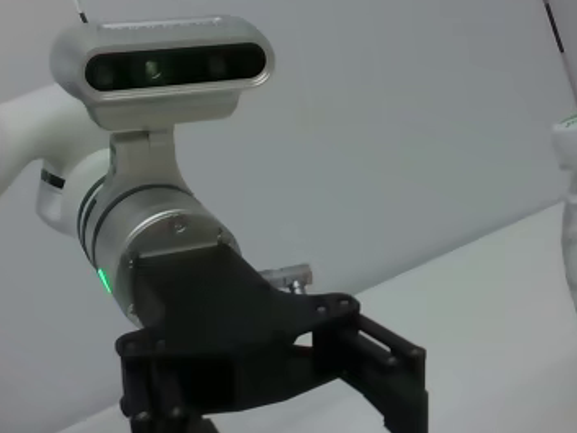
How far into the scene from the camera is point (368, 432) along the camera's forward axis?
644 mm

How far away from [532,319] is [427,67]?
0.30 metres

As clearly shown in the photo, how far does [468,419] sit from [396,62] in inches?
15.83

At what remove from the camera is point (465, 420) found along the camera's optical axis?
609mm

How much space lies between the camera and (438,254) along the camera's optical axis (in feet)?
3.11

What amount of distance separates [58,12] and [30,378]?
1.044ft

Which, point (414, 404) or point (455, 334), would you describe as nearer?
point (414, 404)

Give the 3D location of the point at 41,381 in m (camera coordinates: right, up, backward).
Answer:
(-0.216, -0.144, -0.880)

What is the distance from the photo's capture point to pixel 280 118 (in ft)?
2.94

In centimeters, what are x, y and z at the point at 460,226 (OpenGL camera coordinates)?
(16.5, -0.9, -94.7)

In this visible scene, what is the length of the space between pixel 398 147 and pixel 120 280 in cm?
52.5

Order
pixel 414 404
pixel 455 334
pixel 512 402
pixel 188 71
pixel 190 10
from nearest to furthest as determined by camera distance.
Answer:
pixel 414 404, pixel 188 71, pixel 512 402, pixel 455 334, pixel 190 10

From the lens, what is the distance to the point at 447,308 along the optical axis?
0.80 meters

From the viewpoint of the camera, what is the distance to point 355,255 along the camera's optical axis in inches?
36.61

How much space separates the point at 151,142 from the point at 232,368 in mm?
148

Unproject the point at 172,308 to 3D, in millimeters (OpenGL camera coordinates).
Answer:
(-45, -36, -388)

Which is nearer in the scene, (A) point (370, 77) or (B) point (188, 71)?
(B) point (188, 71)

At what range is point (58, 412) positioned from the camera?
88.6 centimetres

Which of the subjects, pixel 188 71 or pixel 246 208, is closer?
pixel 188 71

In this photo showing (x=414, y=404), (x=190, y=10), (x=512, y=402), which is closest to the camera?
(x=414, y=404)

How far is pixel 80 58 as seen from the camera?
1.336 feet

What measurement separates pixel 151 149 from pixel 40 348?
0.46 m

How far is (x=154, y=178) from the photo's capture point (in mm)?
474
